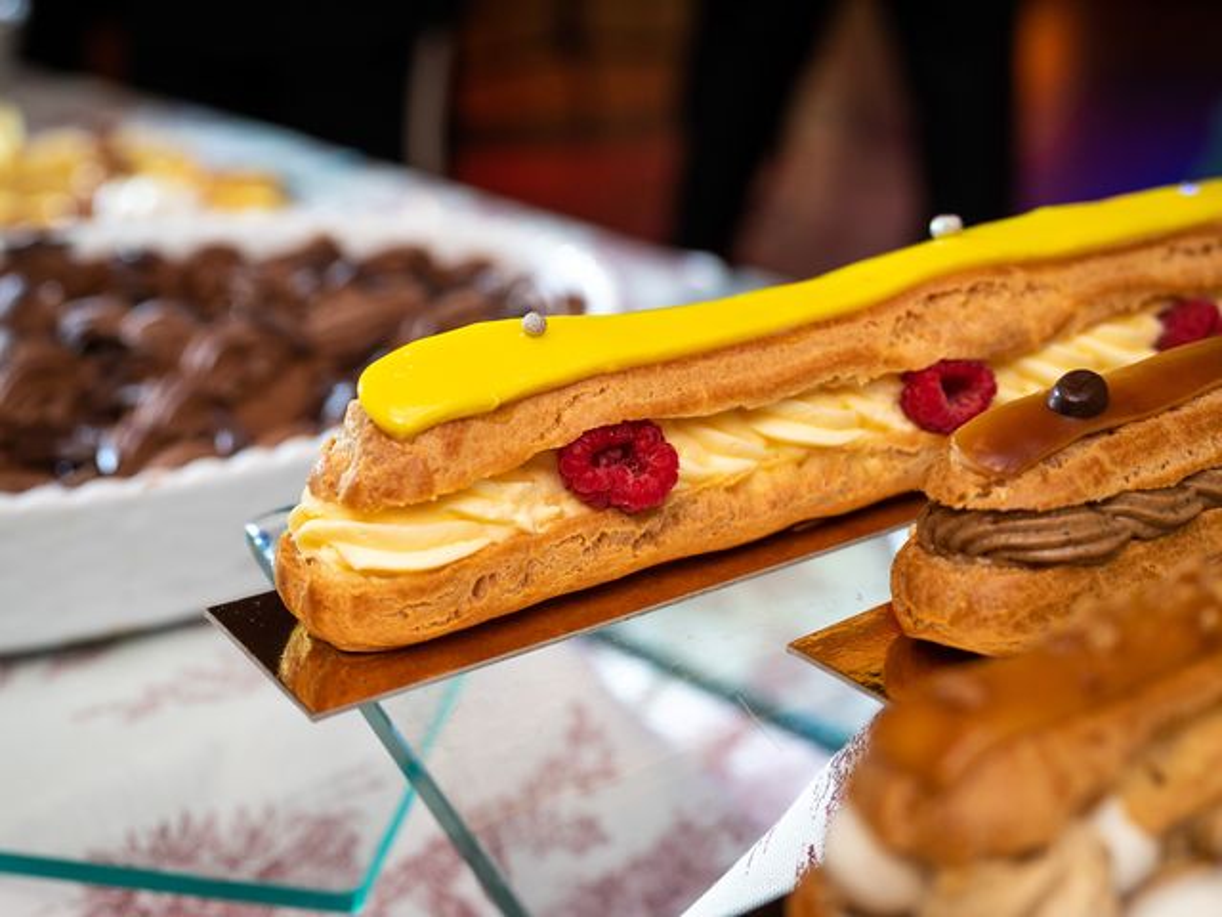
* **est. distance the red raspberry near 621,467 to the surface at 1219,696:** 12 centimeters
* **the red raspberry near 621,467 camera distance:** 36 centimeters
* **depth of the yellow glazed éclair near 694,447:** 37 centimeters
* **Euclidean distance the gold foil board near 529,627 to the yellow glazed éclair near 694,447:** 4 centimeters
* **viewer distance to the surface at 1219,696:** 26 centimeters
